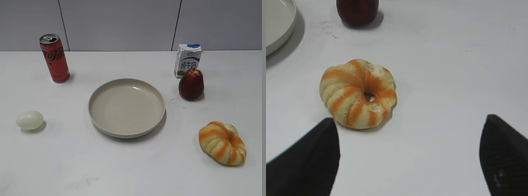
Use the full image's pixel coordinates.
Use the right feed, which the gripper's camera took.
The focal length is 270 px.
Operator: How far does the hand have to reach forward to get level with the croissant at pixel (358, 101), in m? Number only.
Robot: 0.207
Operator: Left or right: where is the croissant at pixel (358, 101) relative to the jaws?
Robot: left
